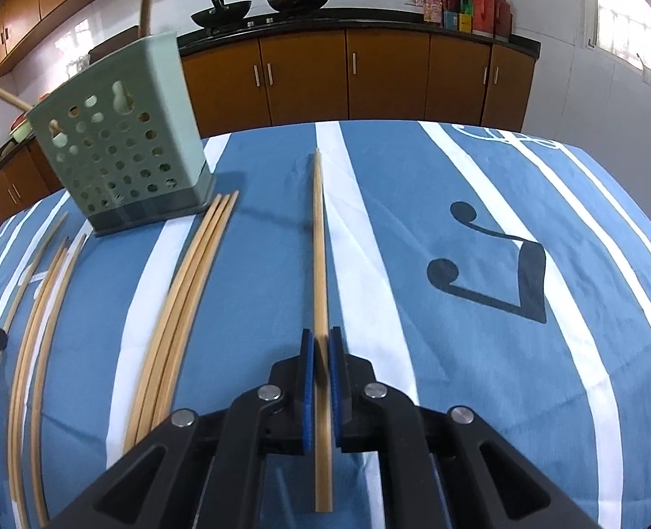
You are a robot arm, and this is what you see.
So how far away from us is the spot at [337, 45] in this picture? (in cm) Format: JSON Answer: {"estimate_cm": 94.7}
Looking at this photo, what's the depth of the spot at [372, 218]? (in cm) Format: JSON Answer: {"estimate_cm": 18.7}
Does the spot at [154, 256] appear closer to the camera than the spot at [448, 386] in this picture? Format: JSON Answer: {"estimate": false}
